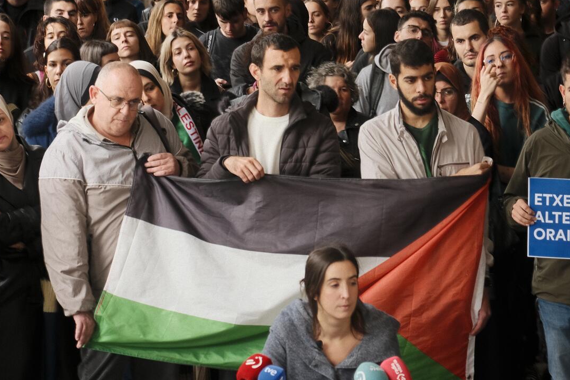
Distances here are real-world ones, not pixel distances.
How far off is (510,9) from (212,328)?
4.36 meters

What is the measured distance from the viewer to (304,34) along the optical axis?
10.5 meters

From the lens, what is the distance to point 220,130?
22.5ft

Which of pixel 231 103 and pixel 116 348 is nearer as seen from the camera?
pixel 116 348

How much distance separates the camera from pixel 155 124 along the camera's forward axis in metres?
6.90

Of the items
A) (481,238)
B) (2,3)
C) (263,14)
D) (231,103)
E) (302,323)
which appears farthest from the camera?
(2,3)

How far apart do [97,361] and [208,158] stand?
1.09 meters

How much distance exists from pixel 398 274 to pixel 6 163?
190cm

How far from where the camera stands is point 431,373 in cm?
670

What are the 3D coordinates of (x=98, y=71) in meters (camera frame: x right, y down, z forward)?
(-1.01, -0.64, 7.75)

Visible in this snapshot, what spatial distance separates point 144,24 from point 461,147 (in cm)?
634

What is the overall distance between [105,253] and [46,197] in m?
0.38

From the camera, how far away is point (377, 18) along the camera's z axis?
32.3ft

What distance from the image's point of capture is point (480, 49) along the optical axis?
805 centimetres

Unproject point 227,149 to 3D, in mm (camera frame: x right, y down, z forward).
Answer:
(-274, -192, 6830)

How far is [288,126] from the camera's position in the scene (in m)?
6.81

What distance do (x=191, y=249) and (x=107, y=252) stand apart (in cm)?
39

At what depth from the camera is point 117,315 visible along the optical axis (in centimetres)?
659

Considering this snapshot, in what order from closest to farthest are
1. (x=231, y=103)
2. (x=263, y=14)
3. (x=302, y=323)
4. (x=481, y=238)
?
(x=302, y=323) → (x=481, y=238) → (x=231, y=103) → (x=263, y=14)

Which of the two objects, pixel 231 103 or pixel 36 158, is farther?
pixel 231 103

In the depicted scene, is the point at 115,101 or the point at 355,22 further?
the point at 355,22

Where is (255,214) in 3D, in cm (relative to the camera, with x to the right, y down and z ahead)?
(-14, 11, 669)

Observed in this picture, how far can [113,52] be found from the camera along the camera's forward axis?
820 centimetres
